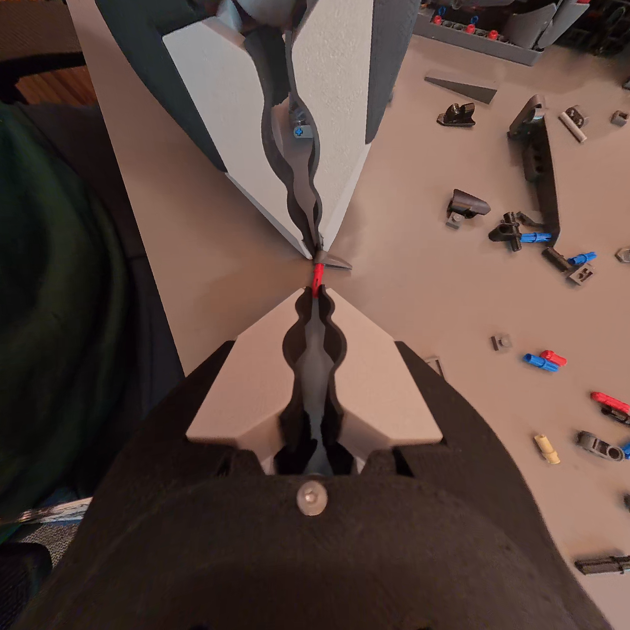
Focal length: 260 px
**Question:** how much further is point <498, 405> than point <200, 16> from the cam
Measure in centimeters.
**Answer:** approximately 6.1 centimeters

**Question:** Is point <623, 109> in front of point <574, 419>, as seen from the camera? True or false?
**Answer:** false

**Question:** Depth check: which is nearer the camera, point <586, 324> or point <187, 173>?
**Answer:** point <586, 324>

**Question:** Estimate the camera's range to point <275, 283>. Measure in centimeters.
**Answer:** approximately 15.8 centimeters

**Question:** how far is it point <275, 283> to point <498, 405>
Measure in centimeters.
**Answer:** approximately 13.8 centimeters

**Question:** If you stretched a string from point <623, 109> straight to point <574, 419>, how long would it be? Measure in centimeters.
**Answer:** approximately 20.7 centimeters

